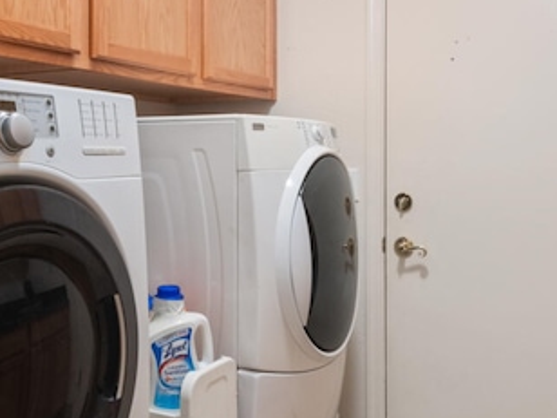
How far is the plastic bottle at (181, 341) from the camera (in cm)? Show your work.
Edges: (173, 283), (177, 413)
Real span ≈ 29.3 cm
Span in pixels = √((177 − 173)² + (413 − 283)²) = 130 px
Focal length ≈ 670 px
Distance from the camera = focal length × real span / span in pixels = 670 × 29.3 / 130 = 151.0 cm
